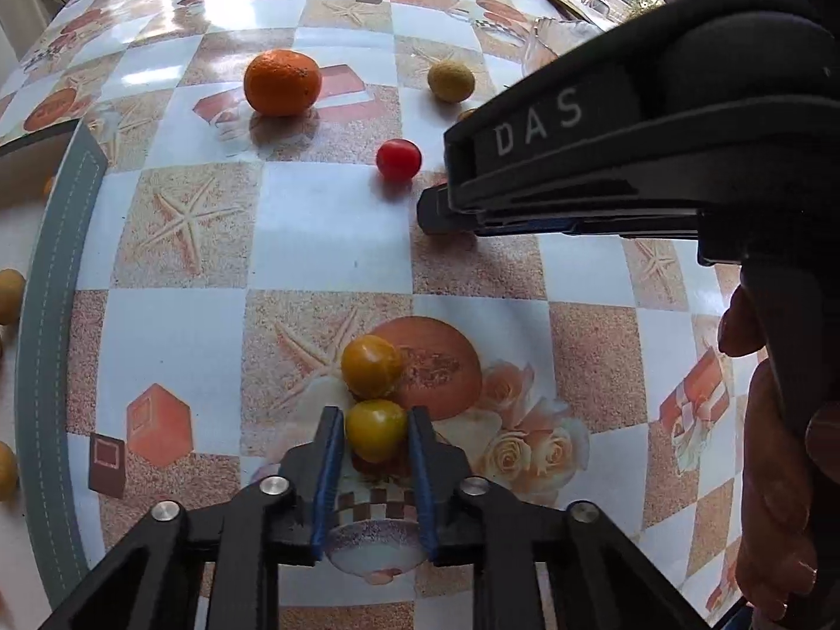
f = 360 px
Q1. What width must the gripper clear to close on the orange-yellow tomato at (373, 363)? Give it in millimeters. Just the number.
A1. 21

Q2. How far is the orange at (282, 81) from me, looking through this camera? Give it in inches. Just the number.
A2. 5.2

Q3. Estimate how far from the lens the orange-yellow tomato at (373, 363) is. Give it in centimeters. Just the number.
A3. 11.9

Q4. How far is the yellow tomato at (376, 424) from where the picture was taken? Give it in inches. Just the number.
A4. 4.6

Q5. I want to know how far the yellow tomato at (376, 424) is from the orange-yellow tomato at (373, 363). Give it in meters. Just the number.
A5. 0.020

